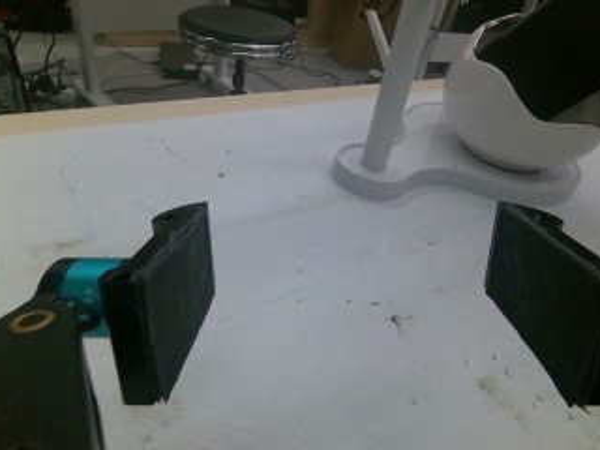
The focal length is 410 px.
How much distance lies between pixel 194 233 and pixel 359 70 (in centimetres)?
265.8

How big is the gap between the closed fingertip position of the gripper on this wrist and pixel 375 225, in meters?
0.162

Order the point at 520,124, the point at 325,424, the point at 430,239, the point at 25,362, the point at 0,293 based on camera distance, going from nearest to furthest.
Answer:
1. the point at 25,362
2. the point at 325,424
3. the point at 0,293
4. the point at 430,239
5. the point at 520,124

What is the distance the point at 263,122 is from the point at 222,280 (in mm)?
191

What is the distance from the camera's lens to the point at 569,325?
0.076 metres

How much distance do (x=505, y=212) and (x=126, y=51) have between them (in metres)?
2.425

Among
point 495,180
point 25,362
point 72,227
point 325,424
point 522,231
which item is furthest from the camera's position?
point 495,180

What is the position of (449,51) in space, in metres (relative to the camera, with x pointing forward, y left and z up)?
(2.158, -0.805, 0.936)

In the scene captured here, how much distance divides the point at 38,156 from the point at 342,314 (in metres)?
0.224

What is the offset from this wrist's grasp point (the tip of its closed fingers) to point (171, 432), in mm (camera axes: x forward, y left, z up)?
(38, 61, -69)

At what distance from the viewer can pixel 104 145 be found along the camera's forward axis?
0.971 feet

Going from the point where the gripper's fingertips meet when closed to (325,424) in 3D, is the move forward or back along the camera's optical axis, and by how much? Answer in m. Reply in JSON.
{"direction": "forward", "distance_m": 0.049}

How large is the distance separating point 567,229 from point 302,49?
267.9cm

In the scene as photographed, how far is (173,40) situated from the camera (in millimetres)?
2185

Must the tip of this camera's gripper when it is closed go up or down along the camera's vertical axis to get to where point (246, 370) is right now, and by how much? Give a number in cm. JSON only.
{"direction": "down", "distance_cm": 5.5}

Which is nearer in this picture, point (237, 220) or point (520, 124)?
point (237, 220)

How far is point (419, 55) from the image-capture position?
255mm

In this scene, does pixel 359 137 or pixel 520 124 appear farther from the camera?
pixel 359 137

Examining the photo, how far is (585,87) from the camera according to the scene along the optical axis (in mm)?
259

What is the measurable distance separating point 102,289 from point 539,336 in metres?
0.088

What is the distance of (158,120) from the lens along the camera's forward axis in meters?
0.336

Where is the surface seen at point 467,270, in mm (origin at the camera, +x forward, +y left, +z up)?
(248, -104, -28)

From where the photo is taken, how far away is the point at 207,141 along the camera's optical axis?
1.056 feet

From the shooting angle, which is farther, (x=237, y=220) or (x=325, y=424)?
(x=237, y=220)

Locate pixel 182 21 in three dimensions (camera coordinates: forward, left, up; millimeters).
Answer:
(1026, 292, 510)

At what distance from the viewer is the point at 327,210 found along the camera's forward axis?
27.4cm

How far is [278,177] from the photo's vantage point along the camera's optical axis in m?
0.298
